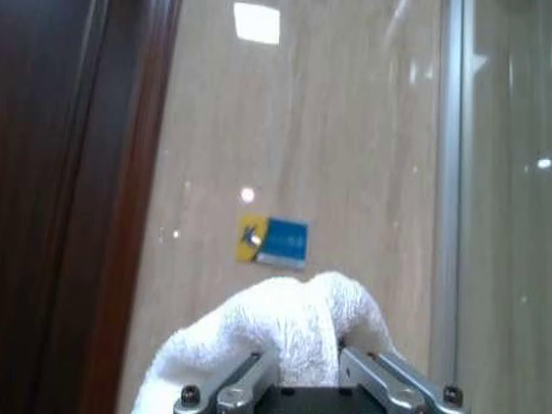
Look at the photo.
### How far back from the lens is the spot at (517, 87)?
70 cm.

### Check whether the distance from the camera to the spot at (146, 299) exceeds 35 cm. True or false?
True.

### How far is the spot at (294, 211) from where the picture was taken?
66 cm.

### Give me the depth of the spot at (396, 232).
65 cm.

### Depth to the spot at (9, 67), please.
78 cm.

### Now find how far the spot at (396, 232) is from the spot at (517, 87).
31 cm.

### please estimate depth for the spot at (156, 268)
64 cm.

